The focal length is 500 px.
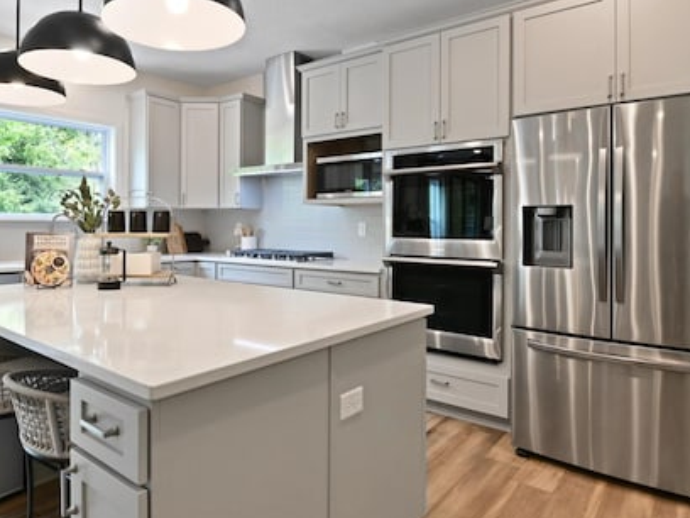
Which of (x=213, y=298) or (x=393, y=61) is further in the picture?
(x=393, y=61)

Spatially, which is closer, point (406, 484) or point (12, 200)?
point (406, 484)

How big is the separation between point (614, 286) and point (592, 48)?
1191 millimetres

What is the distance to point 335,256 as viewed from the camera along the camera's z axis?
4.48 meters

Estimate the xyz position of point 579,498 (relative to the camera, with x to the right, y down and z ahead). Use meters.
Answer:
(1.04, 1.08, 2.43)

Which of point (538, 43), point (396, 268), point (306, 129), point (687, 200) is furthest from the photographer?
point (306, 129)

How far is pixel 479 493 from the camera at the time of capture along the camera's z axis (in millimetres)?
2422

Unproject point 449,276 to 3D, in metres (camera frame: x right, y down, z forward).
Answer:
(0.63, 0.10, 3.20)

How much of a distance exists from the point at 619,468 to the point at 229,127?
3.98 metres

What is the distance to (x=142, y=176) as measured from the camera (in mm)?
4551

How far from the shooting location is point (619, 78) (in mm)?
2533

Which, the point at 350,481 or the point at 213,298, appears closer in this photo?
the point at 350,481

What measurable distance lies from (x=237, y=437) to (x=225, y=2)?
1.22 m

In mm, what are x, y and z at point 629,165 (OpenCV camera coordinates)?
(1296, -438, 2429)

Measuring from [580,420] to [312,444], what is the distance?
1.77 meters

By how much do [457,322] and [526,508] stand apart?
3.68ft

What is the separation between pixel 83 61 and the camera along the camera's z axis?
1.91 meters

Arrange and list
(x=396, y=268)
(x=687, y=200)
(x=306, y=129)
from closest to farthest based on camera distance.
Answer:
(x=687, y=200), (x=396, y=268), (x=306, y=129)

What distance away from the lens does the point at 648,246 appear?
2.40 m

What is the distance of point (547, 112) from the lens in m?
2.75

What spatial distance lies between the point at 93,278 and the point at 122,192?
2.54 meters

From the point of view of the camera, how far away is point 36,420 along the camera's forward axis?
1.39m

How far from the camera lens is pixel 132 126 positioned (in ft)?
15.2
